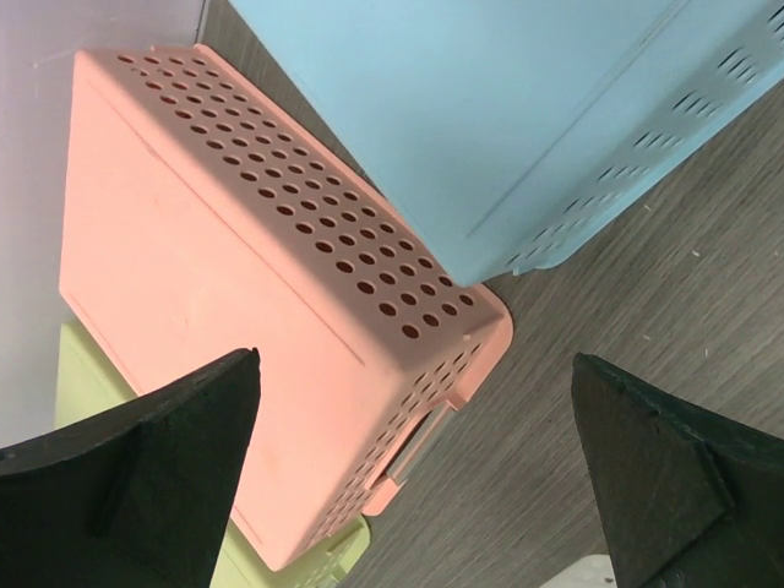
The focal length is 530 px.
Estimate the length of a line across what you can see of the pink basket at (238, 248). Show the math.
True size ~ 28.0 cm
Edges: (70, 158), (414, 459)
Size in the image = sqrt((414 - 70)**2 + (459 - 158)**2) = 457 px
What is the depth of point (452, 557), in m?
0.344
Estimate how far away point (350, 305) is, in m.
0.229
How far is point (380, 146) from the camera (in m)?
0.188
